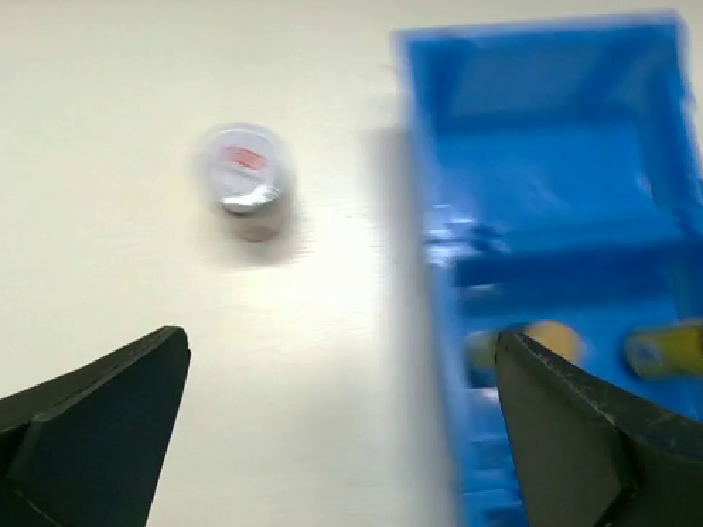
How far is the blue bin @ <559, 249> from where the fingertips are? Distance from the claw tips to the blue bin @ <559, 249> is estimated at 25.1 centimetres.
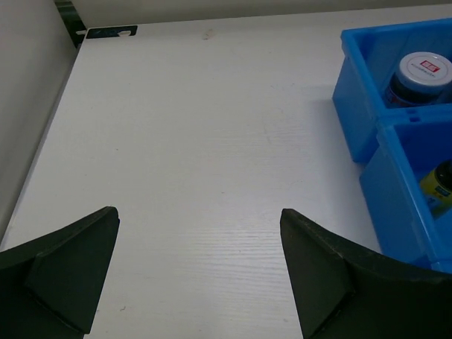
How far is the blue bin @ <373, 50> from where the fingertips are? Distance from the claw tips to the blue bin @ <373, 50> is estimated at 39.4 centimetres.
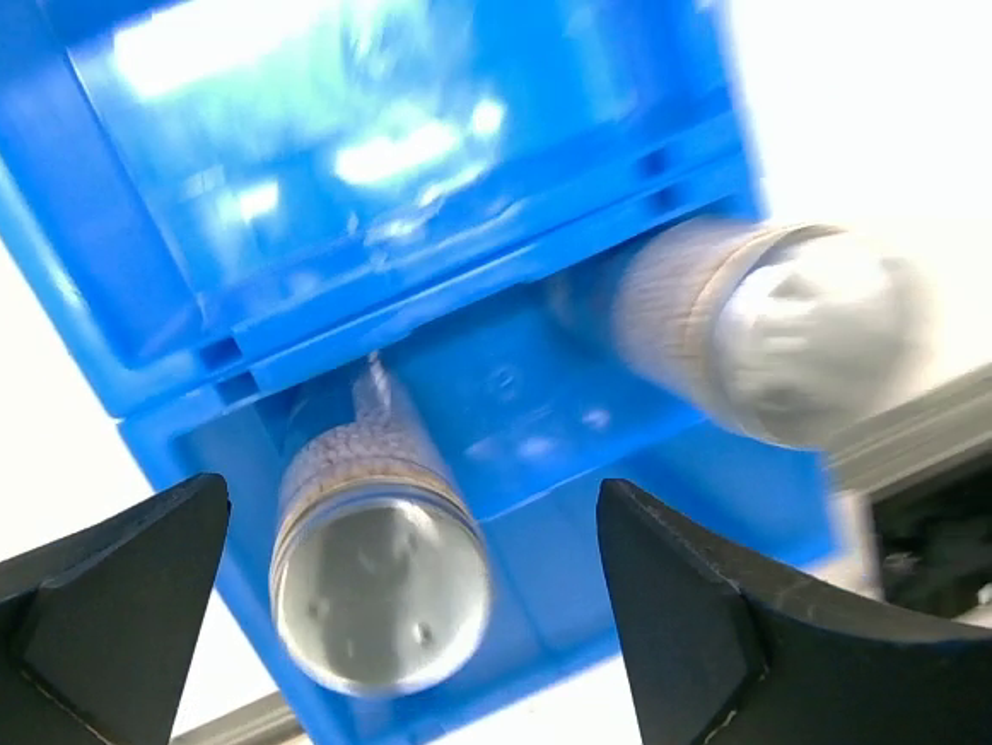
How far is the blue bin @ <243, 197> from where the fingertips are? Distance from the claw tips to the blue bin is estimated at 18.3 centimetres.
